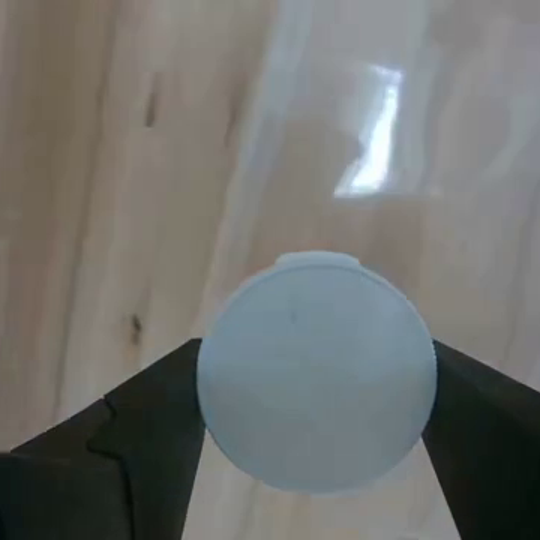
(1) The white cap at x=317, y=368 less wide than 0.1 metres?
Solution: yes
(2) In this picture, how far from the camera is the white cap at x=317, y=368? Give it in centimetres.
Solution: 9 centimetres
